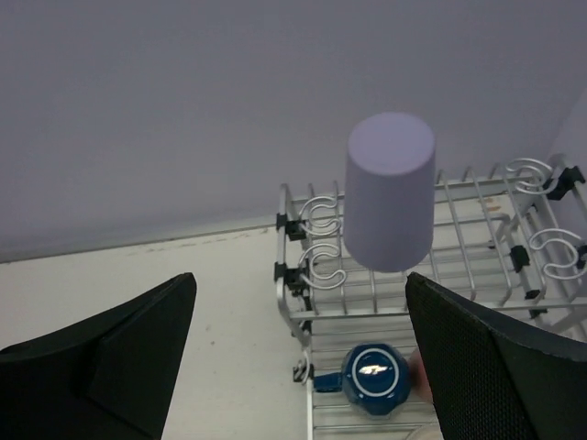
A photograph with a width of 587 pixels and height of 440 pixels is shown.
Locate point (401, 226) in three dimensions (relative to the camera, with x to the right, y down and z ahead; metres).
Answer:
(0.079, 0.001, 0.283)

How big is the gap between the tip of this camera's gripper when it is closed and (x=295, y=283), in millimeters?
209

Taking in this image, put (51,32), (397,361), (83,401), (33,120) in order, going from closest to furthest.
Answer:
(83,401), (397,361), (51,32), (33,120)

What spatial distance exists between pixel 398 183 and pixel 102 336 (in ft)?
0.670

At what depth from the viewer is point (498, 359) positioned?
7.7 centimetres

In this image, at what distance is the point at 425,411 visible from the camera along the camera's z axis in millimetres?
476

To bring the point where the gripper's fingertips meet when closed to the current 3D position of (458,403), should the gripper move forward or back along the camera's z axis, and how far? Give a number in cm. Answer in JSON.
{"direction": "back", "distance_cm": 5.2}

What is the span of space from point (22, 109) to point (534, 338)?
24.39 inches

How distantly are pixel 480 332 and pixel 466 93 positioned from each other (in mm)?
489

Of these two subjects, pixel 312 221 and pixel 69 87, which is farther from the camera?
pixel 69 87

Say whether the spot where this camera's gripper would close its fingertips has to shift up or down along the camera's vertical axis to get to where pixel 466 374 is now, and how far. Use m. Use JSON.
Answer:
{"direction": "down", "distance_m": 0.020}

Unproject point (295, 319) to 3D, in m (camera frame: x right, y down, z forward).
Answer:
(-0.005, 0.096, 0.368)

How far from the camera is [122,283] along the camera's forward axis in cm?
67.2

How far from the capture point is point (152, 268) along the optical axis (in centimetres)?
67.7

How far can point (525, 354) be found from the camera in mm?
68

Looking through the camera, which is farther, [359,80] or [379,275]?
[379,275]

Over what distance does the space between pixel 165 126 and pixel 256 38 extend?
191 millimetres

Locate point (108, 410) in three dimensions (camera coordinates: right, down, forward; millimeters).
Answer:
(-46, 44, 85)

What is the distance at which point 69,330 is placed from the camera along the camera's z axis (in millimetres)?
89

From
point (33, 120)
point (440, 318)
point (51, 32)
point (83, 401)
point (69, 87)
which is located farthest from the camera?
point (33, 120)

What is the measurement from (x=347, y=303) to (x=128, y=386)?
19.77 inches

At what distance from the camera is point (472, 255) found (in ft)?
1.896

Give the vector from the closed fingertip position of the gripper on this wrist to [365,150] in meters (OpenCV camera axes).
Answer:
(0.046, -0.069, 0.098)

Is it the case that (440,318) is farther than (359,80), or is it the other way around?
(359,80)

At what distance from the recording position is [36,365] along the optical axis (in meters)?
0.062

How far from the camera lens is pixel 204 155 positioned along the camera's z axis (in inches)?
22.32

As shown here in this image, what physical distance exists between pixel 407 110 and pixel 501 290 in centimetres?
30.3
